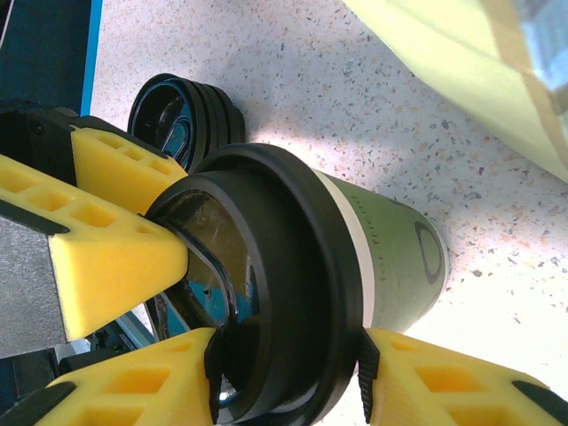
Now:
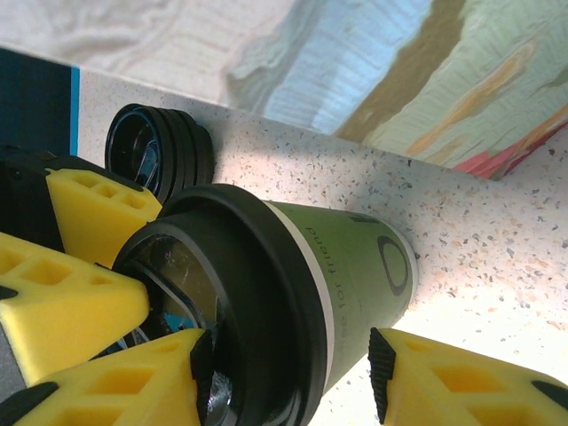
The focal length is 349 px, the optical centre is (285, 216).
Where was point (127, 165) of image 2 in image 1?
[150, 140]
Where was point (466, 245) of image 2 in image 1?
[541, 269]
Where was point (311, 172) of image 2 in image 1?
[359, 169]
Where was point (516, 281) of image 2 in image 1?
out of view
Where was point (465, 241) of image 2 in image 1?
[540, 264]
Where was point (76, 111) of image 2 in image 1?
[90, 76]
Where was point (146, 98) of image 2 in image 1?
[173, 69]
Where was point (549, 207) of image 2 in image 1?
out of view
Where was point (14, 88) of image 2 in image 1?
[27, 44]
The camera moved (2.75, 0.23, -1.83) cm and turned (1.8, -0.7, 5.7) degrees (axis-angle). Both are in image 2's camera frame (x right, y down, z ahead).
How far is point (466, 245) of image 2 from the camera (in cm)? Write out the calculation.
In image 1: (541, 269)
Lens distortion: small
Corrected for the turn = (541, 269) rotated by (-1.8, 0.7, -5.7) degrees = (553, 254)
Disparity in x = 553 − 466 = 87 px
Pixels from centre = 553 − 285 = 268 px
Depth = (focal length × move right − pixels from centre × move ahead) / disparity = (349 × 2.75 − 268 × (-1.83)) / 87 = (959.75 − (-490.44)) / 87 = 1450.19 / 87 = 16.7 cm
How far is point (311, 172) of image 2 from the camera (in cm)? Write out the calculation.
In image 1: (359, 169)
Lens distortion: small
Corrected for the turn = (359, 169) rotated by (-1.8, 0.7, -5.7) degrees = (359, 173)
Disparity in x = 359 − 311 = 48 px
Pixels from centre = 359 − 285 = 74 px
Depth = (focal length × move right − pixels from centre × move ahead) / disparity = (349 × 2.75 − 74 × (-1.83)) / 48 = (959.75 − (-135.42)) / 48 = 1095.17 / 48 = 22.8 cm
